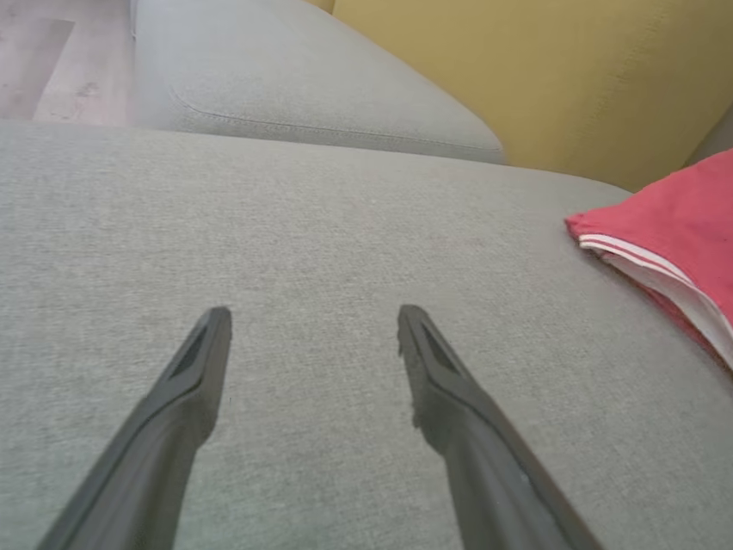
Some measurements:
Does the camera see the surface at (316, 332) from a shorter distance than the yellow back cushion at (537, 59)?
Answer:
yes
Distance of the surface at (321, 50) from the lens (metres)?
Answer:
0.74
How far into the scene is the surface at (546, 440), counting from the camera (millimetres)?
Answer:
186
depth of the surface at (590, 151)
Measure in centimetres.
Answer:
71
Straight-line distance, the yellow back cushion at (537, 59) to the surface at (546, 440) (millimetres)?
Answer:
725
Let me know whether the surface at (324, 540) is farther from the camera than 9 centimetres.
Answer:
yes
